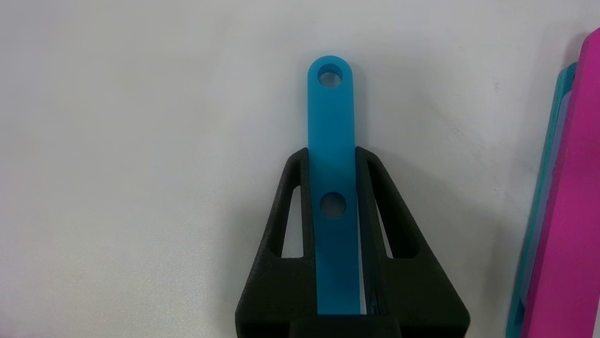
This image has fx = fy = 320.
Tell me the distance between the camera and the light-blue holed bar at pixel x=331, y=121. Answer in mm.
116 mm.
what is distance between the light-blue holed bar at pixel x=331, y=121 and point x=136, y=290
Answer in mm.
96 mm.
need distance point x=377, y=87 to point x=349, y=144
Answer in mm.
28 mm.
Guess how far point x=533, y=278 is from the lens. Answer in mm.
102 mm.
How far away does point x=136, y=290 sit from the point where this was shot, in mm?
120 mm.
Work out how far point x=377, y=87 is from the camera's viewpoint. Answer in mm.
124 mm.
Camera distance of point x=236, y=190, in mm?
122 mm.
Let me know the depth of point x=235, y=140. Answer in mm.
125 mm.
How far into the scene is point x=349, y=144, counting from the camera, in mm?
115 mm.
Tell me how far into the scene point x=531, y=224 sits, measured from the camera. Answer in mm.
113 mm.
